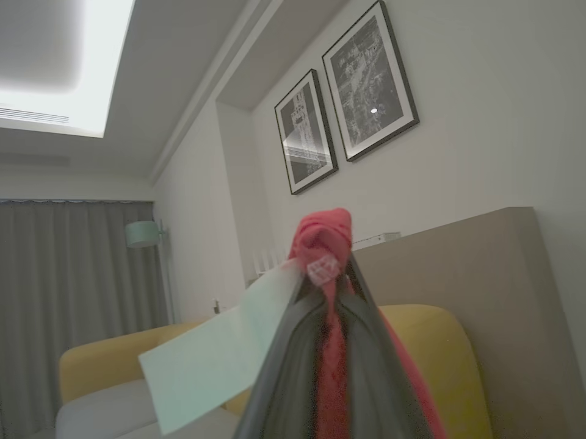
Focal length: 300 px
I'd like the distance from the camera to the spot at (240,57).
185.1 cm
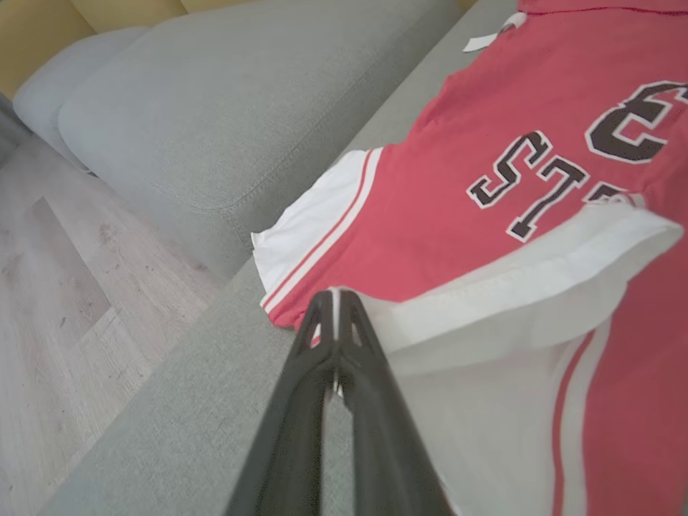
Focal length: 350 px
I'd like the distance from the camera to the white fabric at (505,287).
12.7 cm
